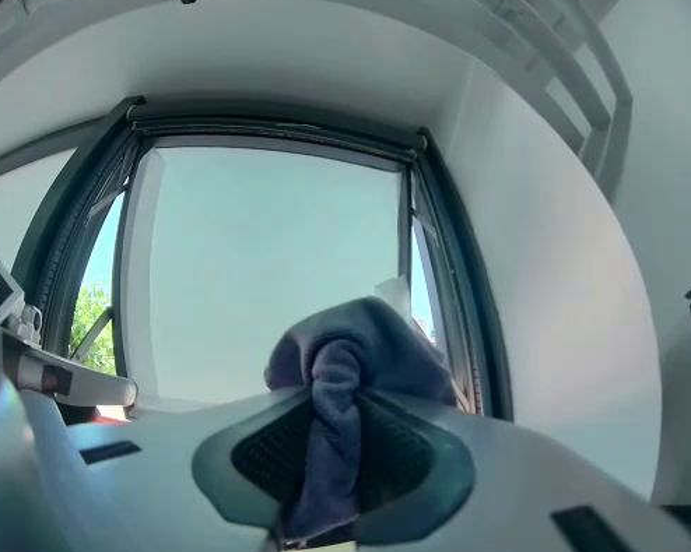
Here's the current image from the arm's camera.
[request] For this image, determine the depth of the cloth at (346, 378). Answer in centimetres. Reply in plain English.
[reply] Relative to the camera, the cloth at (346, 378) sits at a depth of 9.1 centimeters.
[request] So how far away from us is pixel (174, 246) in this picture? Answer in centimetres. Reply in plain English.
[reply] The camera's distance to pixel (174, 246) comes out to 45.6 centimeters.
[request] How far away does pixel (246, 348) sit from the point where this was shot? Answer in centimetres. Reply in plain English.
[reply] From the viewpoint of this photo, pixel (246, 348) is 50.3 centimeters away.
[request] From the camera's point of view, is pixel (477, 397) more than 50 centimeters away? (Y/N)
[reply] N
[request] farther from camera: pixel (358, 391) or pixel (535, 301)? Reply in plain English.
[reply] Seen from the camera, of pixel (358, 391) and pixel (535, 301) the further one is pixel (535, 301).
